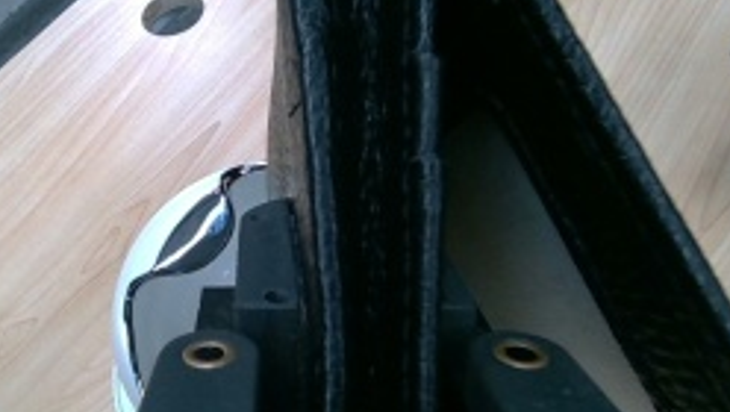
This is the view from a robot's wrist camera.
Please tell me the depth of the point at [151, 286] as seen from the camera. Give it in mm. Answer in a sentence. The point at [151, 286] lies at roughly 238 mm from the camera.
Please tell me the depth of the point at [154, 204] as seen from the camera. Give it in mm. Answer in a sentence. The point at [154, 204] lies at roughly 388 mm from the camera.
Please tell me the depth of the point at [228, 36] as seen from the camera. Give it in mm. Answer in a sentence. The point at [228, 36] lies at roughly 457 mm from the camera.
Please tell me the depth of the point at [410, 16] as seen from the camera. Give it in mm. Answer in a sentence. The point at [410, 16] lies at roughly 75 mm from the camera.
